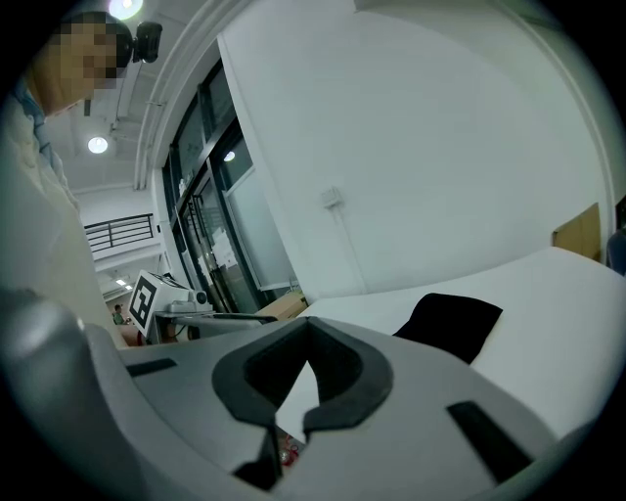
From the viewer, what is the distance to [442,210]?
48.0 cm

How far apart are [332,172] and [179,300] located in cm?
73.4

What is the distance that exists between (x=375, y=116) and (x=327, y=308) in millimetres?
936

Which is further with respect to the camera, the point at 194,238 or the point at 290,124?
the point at 194,238

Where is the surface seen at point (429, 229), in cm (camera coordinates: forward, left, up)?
(52.0, -50.8, 7.1)

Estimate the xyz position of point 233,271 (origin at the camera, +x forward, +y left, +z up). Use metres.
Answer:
(1.808, 1.000, -0.333)

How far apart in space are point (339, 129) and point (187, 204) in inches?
110.15

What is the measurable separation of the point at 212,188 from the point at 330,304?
189.4 centimetres

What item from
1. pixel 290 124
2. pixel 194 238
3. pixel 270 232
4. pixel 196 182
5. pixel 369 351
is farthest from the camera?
pixel 194 238

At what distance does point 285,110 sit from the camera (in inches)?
27.32

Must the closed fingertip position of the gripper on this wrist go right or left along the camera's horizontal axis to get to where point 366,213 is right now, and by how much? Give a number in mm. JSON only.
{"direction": "right", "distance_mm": 268}

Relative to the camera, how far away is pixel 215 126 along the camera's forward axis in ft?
5.01

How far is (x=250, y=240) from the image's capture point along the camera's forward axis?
1.58 metres

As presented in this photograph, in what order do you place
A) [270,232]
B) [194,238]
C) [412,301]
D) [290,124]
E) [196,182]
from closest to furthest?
[412,301] → [290,124] → [270,232] → [196,182] → [194,238]

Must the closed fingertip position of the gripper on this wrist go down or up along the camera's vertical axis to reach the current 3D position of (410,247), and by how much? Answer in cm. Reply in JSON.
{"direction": "up", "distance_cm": 5.0}

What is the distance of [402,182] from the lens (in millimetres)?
538

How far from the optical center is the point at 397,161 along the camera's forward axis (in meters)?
0.53

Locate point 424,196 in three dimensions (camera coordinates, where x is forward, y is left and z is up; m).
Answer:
(0.507, -0.477, 0.208)

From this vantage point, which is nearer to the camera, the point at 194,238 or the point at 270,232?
the point at 270,232

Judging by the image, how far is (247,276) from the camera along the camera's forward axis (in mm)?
1606

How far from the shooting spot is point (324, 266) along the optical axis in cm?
80.4

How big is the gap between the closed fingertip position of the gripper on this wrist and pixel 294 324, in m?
0.009

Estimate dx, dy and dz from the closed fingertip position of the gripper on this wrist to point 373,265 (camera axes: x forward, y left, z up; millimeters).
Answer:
(567, -314, -40)

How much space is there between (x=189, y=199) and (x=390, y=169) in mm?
2941

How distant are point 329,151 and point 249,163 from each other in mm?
1114

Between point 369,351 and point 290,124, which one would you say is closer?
point 369,351

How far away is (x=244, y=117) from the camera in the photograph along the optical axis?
2.719 feet
